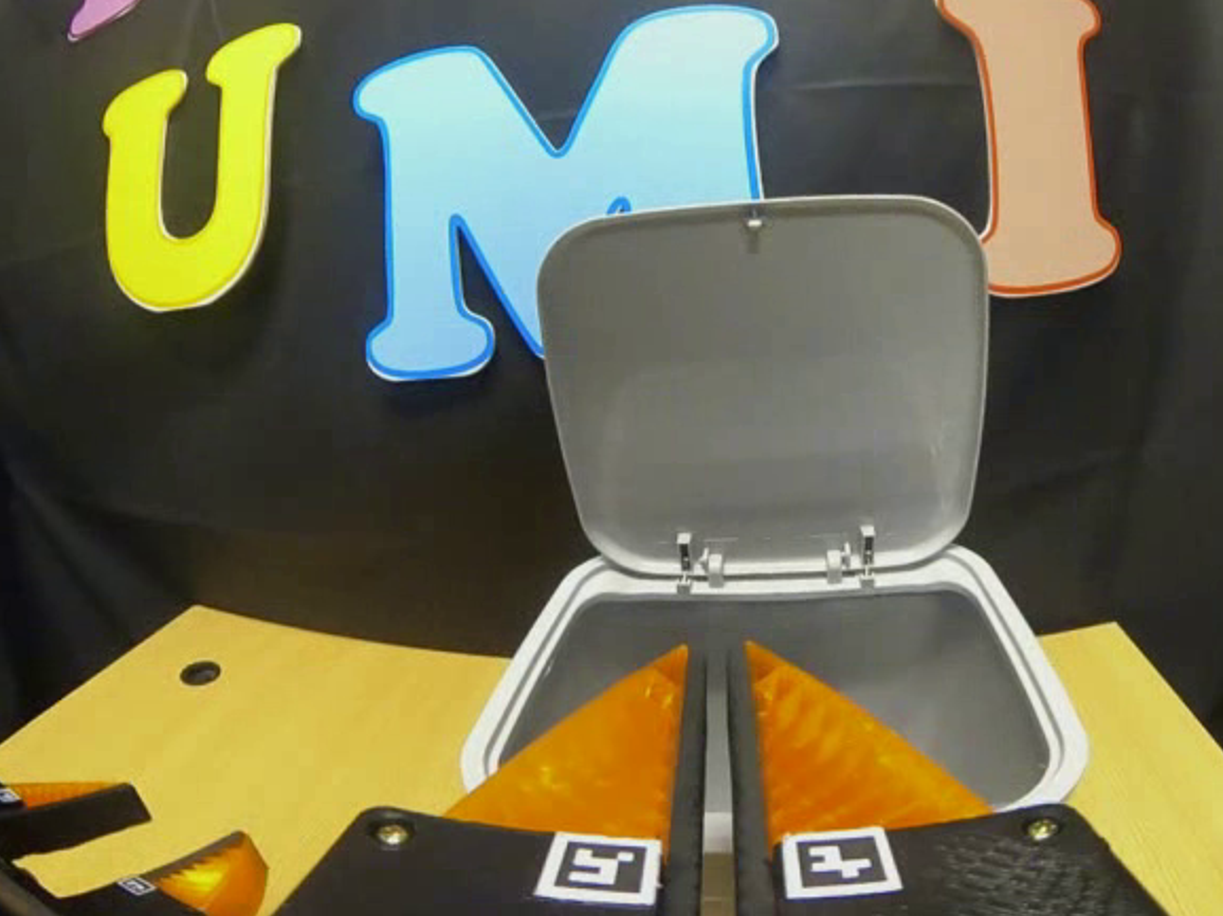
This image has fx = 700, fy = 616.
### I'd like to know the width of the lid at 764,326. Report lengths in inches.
6.9 inches

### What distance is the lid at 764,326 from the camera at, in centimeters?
26.1 centimeters

